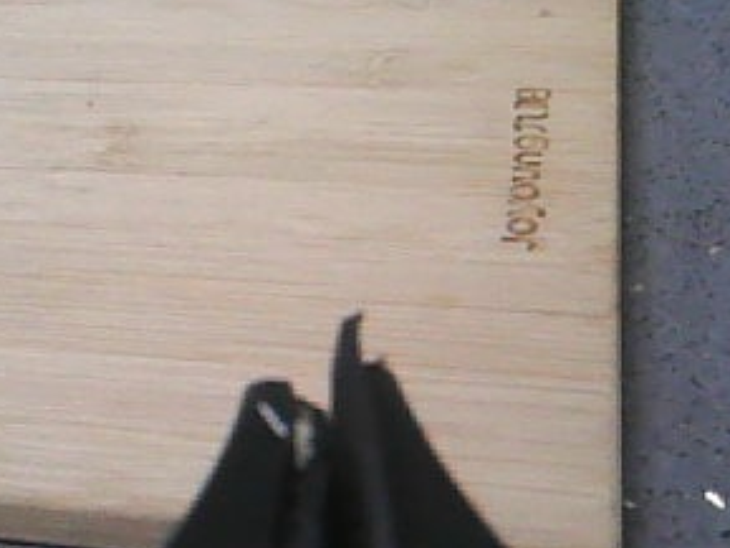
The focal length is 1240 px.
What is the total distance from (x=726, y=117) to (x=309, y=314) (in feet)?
0.50

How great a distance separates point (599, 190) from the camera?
13.01 inches

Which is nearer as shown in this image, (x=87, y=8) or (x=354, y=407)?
(x=354, y=407)

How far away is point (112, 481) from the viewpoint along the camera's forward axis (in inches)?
10.77

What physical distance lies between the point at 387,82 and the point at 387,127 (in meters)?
0.02

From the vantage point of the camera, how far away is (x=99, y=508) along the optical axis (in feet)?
0.89

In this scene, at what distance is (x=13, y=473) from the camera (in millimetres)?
277

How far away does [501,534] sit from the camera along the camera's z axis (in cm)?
25.8

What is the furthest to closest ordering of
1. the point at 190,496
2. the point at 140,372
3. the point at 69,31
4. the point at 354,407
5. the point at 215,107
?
1. the point at 69,31
2. the point at 215,107
3. the point at 140,372
4. the point at 190,496
5. the point at 354,407

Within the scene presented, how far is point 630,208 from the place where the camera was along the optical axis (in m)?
0.35

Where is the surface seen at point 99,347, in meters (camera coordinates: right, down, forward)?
(-0.064, 0.018, 0.302)

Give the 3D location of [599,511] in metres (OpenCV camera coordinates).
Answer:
(0.047, 0.047, 0.261)

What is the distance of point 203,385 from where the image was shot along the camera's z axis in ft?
0.95

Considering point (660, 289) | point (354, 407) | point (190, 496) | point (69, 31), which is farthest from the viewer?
point (69, 31)

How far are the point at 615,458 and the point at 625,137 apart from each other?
0.13 m

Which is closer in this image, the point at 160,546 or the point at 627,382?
the point at 160,546

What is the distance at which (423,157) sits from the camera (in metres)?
0.35

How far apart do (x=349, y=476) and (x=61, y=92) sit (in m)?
0.31

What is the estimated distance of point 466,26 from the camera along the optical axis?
1.292ft

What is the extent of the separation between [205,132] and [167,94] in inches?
0.99

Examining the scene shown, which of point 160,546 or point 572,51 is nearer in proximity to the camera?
point 160,546

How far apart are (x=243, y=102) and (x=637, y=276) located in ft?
0.41

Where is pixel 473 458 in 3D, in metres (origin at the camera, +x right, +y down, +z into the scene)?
(0.023, 0.038, 0.271)
